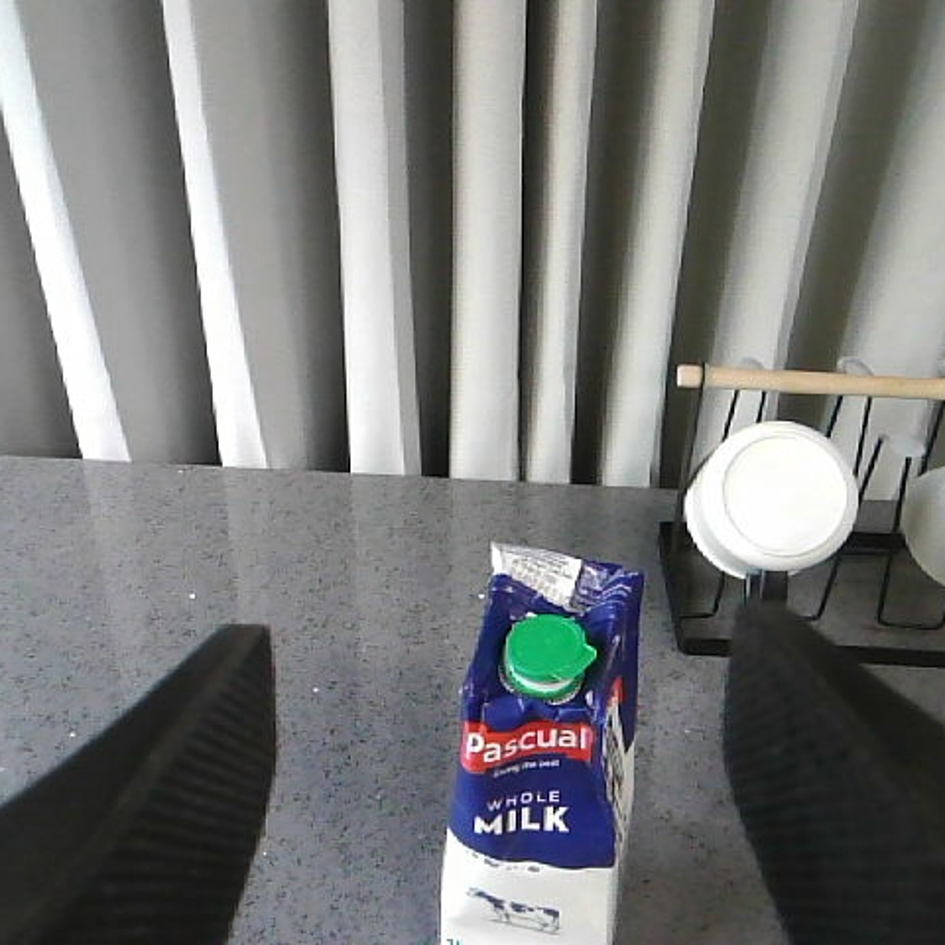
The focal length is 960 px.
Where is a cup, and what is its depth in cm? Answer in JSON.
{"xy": [770, 501], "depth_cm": 55.3}
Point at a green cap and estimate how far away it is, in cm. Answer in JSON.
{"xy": [548, 658], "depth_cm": 35.4}
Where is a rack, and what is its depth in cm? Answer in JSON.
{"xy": [705, 595], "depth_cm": 67.7}
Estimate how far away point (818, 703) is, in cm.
9.2
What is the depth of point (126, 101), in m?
0.676
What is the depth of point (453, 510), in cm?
75.9
